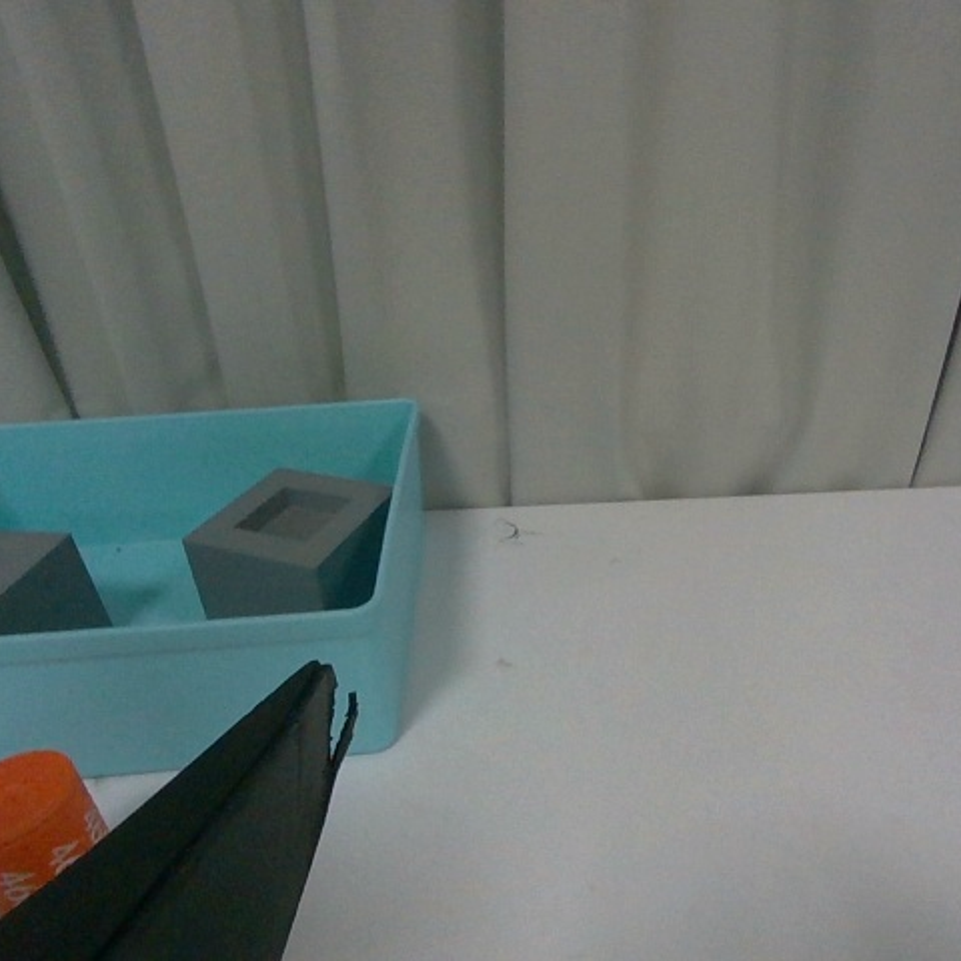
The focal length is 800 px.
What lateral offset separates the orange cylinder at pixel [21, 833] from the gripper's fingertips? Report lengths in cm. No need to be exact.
Left: 21 cm.
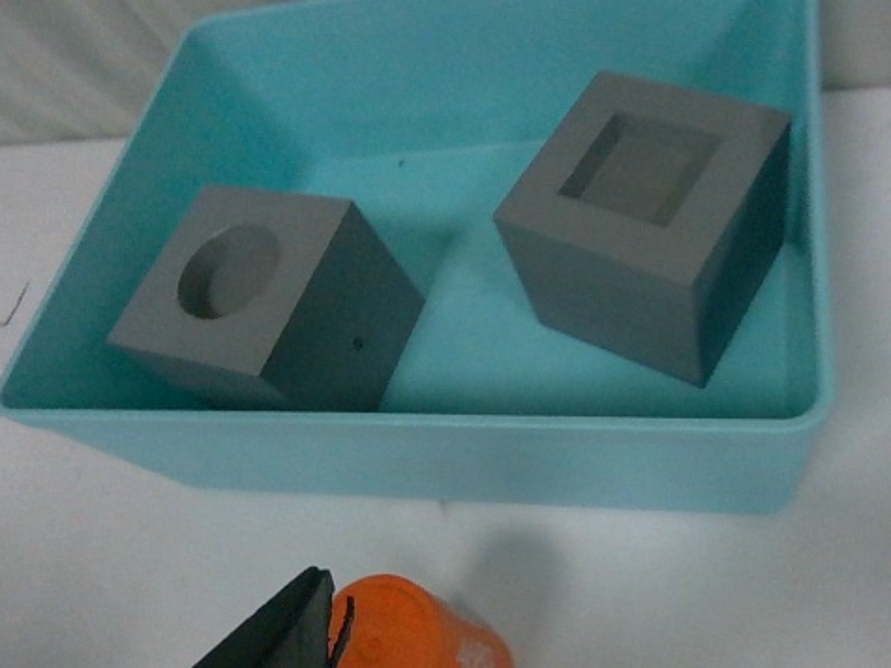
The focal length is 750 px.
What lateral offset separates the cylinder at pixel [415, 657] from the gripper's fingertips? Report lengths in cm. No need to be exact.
Left: 5 cm.
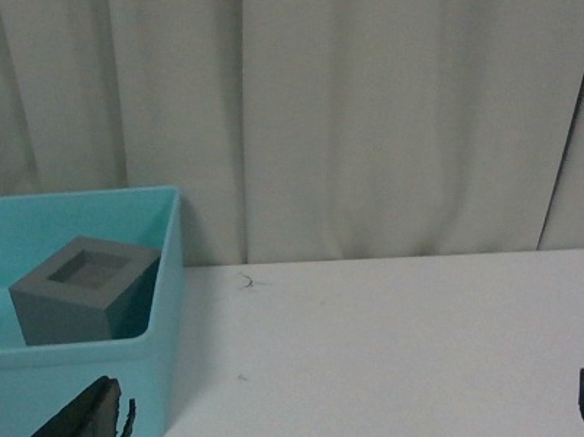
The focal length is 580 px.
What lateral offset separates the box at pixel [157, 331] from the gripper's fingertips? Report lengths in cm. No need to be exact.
Left: 9 cm.
